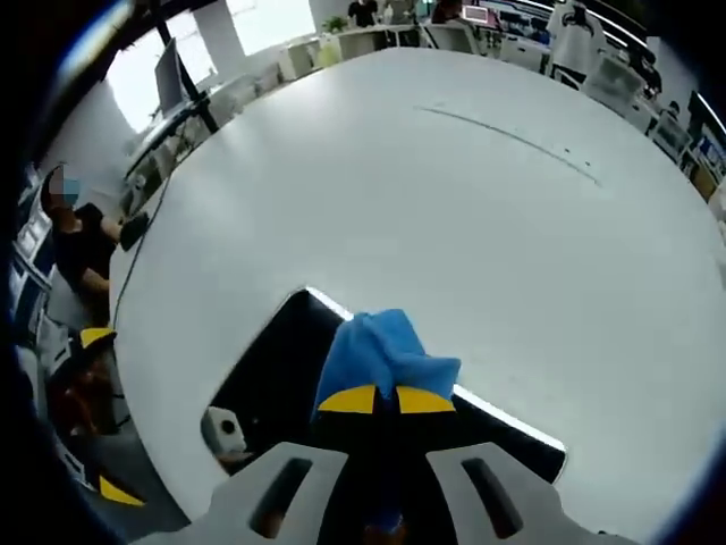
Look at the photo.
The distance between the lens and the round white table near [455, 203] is 0.192 m.
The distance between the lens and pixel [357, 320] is 0.133 m.
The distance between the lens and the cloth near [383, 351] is 0.120 m.
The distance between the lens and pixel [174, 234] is 0.252 m.
